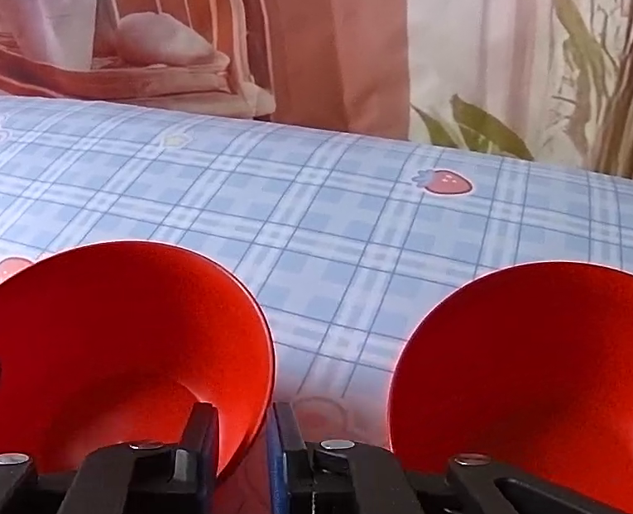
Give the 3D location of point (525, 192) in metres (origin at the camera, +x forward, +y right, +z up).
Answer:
(0.316, 0.111, 0.034)

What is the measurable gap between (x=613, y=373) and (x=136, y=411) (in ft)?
0.55

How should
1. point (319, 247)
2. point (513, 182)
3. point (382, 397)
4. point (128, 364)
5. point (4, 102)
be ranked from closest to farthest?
point (128, 364) < point (382, 397) < point (319, 247) < point (513, 182) < point (4, 102)

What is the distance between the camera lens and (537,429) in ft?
0.69

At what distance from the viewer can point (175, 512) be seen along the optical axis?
89 mm

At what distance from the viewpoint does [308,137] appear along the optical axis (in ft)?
1.22

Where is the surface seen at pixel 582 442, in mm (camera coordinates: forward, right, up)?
(204, 98, -66)

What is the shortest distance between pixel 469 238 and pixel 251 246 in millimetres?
104

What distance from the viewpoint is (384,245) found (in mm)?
290

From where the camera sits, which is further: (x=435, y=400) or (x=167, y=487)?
(x=435, y=400)

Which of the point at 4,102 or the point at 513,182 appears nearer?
the point at 513,182

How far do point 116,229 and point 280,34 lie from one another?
0.727ft

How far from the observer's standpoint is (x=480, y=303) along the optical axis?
20.0cm

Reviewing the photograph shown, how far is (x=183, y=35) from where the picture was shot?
1.565 ft

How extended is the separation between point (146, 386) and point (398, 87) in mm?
311

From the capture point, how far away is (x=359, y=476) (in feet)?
0.29

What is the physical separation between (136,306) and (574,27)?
0.31 m

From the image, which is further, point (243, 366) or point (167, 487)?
point (243, 366)

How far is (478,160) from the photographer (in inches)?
13.59

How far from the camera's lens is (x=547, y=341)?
0.21 metres

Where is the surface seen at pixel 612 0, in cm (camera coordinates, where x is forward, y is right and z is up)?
(32.1, 18.2, 15.3)

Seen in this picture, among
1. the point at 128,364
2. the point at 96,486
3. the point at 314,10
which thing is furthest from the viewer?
the point at 314,10

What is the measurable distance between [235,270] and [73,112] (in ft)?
0.75
